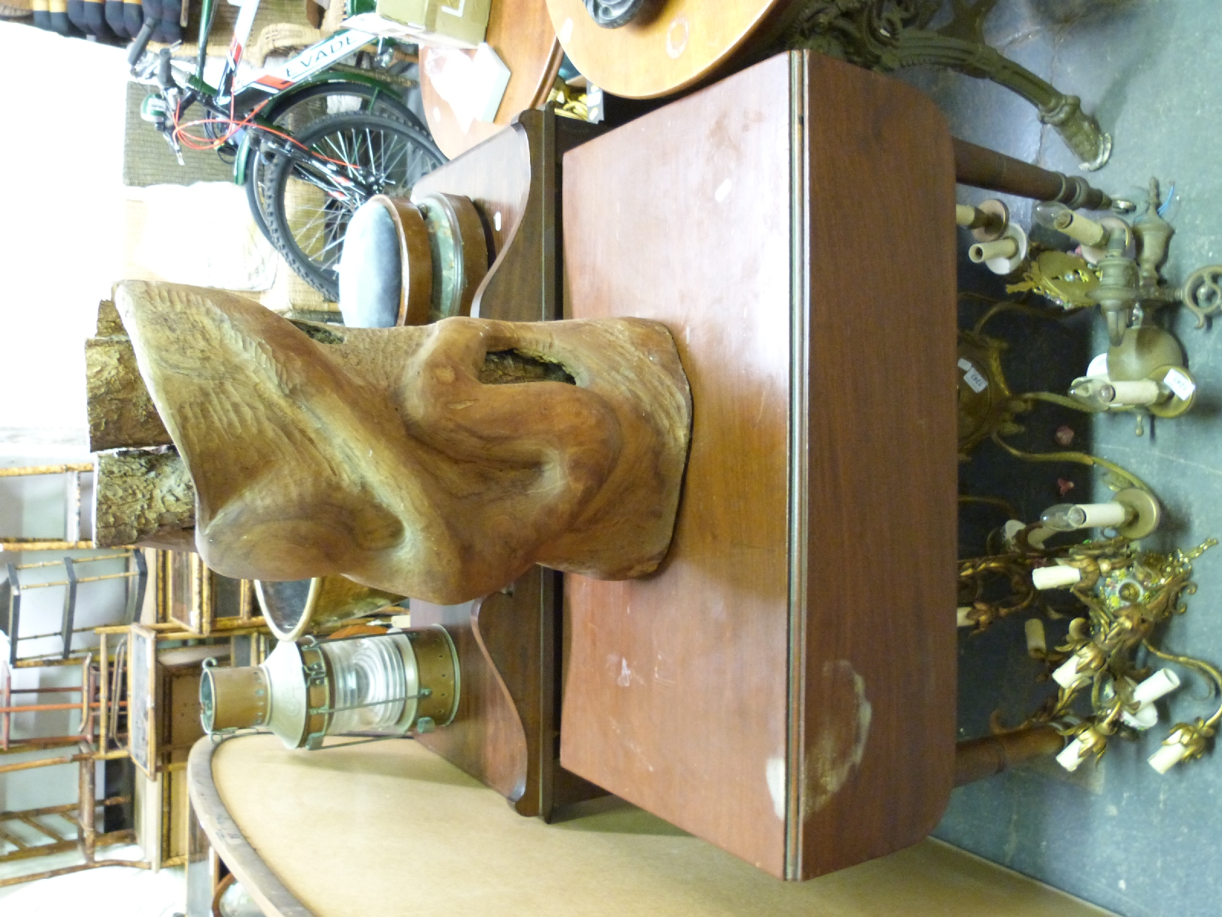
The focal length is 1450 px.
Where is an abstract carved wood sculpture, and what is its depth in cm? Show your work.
Location: (418, 443)
Opposite edges: (159, 413), (682, 472)
Span in the image = sqrt((682 - 159)**2 + (472 - 413)**2) = 526 px
Physical span ~ 60.7 cm
Distance from the camera = focal length * physical span / span in the image = 1450 * 60.7 / 526 = 167.3 cm
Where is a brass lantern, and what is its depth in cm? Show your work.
Location: (339, 688)
Opposite edges: (199, 703), (456, 674)
Span in the image = sqrt((456 - 199)**2 + (703 - 674)**2) = 259 px
Physical span ~ 43.7 cm
Distance from the camera = focal length * physical span / span in the image = 1450 * 43.7 / 259 = 244.7 cm
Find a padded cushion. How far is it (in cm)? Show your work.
Location: (370, 269)
Opposite edges: (370, 327), (372, 202)
Span in the image = sqrt((372 - 370)**2 + (327 - 202)**2) = 125 px
Physical span ~ 20.8 cm
Distance from the camera = focal length * physical span / span in the image = 1450 * 20.8 / 125 = 241.3 cm
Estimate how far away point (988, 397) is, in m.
2.22
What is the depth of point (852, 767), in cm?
174.9
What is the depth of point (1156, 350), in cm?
206.6
